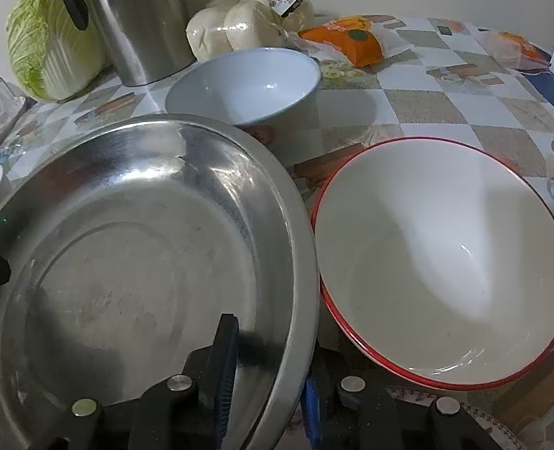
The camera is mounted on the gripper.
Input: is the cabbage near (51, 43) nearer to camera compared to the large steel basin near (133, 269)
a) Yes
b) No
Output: b
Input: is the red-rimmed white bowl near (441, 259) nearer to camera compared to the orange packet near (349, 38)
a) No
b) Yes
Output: b
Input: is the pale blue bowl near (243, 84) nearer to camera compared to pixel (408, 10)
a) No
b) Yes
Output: b
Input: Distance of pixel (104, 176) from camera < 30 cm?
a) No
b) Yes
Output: b
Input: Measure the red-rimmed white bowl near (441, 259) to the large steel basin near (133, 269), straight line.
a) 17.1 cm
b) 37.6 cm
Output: a
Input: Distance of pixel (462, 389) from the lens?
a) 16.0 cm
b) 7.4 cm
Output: b
